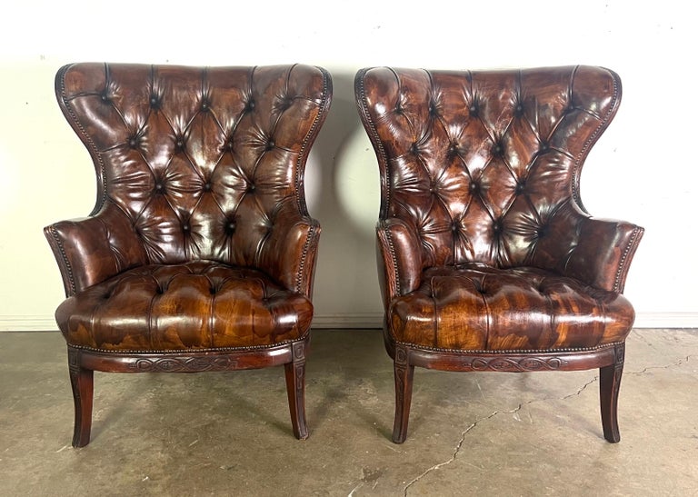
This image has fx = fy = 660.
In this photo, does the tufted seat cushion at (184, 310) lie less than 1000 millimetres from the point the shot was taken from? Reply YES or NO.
NO
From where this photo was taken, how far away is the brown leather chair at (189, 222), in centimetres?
204.3 centimetres
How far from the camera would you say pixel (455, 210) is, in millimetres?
2045 millimetres
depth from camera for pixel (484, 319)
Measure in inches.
64.8 inches
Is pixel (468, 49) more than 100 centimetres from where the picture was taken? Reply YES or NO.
YES
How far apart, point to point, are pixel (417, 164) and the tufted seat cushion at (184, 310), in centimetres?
83.1 centimetres
